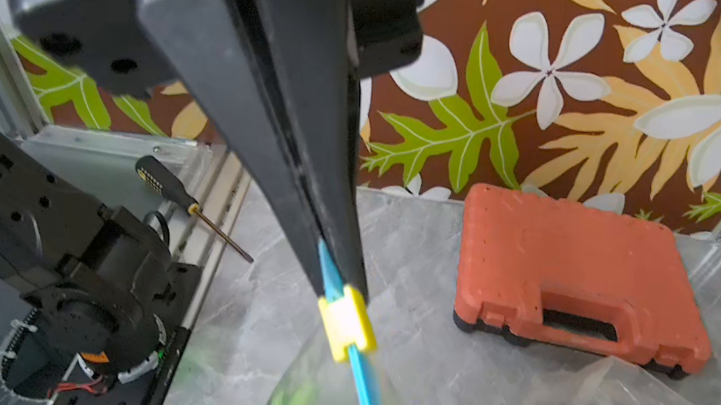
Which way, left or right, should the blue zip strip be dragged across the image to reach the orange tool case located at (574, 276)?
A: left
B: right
B: right
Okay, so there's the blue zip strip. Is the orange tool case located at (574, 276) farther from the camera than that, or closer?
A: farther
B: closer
A: farther
